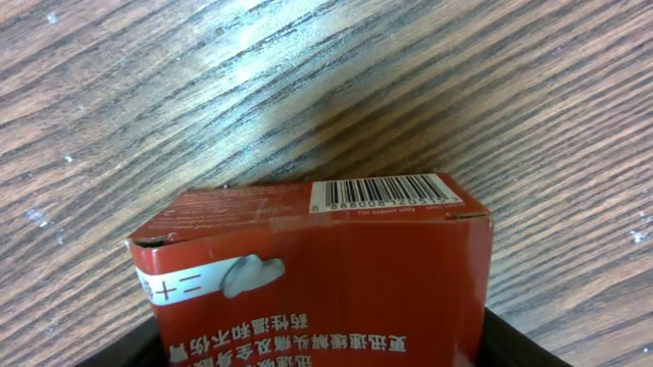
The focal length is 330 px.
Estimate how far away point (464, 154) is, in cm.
8.7
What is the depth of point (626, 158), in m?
0.09
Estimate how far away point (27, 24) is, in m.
0.08
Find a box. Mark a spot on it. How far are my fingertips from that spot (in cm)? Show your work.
Where the fingertips would meet: pixel (322, 303), depth ≈ 9.5 cm
Box: pixel (320, 273), depth ≈ 6.2 cm
Ahead = object depth − fingertip depth = 6.2 − 9.5 = -3.3 cm
Right of the fingertips ≈ 0.0 cm
Down from the fingertips ≈ -1.8 cm
Straight-line distance = √(ahead² + right² + down²) = √((-3.3)² + 0.0² + (-1.8)²) = 3.8 cm
